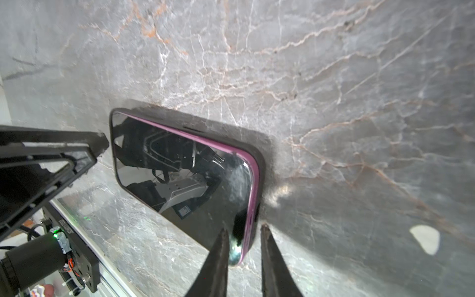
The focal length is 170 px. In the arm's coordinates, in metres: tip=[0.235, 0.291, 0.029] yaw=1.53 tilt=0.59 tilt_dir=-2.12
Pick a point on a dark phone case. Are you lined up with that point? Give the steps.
Dark phone case: at (262, 164)
Spot straight below the gripper: (244, 234)
Offset right in the image ≈ 0.005 m
Offset up in the image ≈ 0.037 m
Image right, in the arm's axes = (cos(yaw), sin(yaw)) = (cos(1.53), sin(1.53)) = (0.041, 0.999)
Image up, in the arm's axes = (-sin(yaw), cos(yaw)) = (-0.999, 0.041)
Move = offset right × image right + offset up × image up = 0.005 × (0.041, 0.999) + 0.037 × (-0.999, 0.041) = (-0.037, 0.007) m
New position = tip + move = (0.235, 0.291) + (-0.037, 0.007) = (0.198, 0.298) m
Length of the move = √((-0.037)² + 0.007²) = 0.038 m
Lined up (within 0.02 m)? 0.038 ≥ 0.02, so no
